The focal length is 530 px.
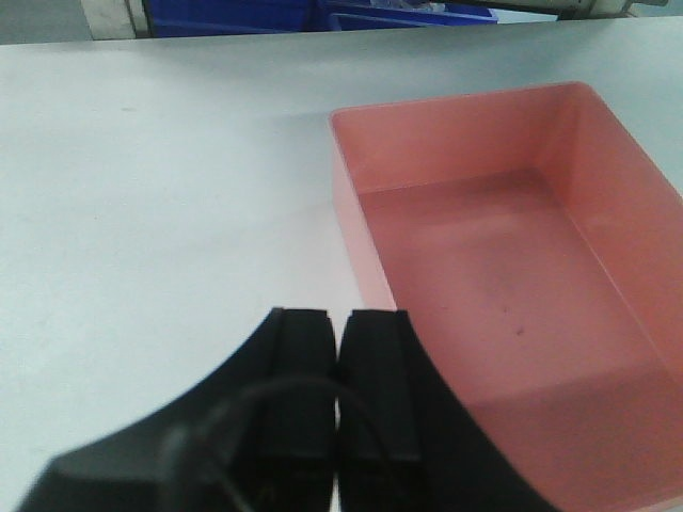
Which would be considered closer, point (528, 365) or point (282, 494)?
point (282, 494)

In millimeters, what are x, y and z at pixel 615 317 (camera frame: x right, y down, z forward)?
(230, 68, 426)

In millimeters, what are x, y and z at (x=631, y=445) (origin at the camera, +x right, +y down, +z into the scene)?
(206, 145, 360)

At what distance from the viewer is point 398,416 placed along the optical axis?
0.254ft

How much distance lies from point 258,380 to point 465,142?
43.2 cm

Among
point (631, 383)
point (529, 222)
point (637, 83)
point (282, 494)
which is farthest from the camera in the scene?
point (637, 83)

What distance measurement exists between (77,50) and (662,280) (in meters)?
0.623

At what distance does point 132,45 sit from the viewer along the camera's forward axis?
2.003 feet

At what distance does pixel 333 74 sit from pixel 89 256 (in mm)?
346

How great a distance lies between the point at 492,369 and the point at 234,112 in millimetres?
359

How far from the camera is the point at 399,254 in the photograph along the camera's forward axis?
1.518 ft

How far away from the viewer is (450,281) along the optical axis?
0.447m

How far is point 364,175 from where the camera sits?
1.593 ft

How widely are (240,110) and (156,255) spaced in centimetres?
20.0

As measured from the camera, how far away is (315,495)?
7.6 centimetres

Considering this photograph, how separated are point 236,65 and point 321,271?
11.66 inches

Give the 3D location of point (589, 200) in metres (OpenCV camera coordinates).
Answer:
(0.227, -0.028, 0.460)

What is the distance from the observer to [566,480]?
34.2 centimetres

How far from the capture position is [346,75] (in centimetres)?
62.5

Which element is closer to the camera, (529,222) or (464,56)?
(529,222)

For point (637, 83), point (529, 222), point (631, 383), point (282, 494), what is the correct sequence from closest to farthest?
point (282, 494) < point (631, 383) < point (529, 222) < point (637, 83)

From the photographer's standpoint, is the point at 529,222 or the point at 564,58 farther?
the point at 564,58

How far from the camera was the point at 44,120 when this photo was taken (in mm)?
522
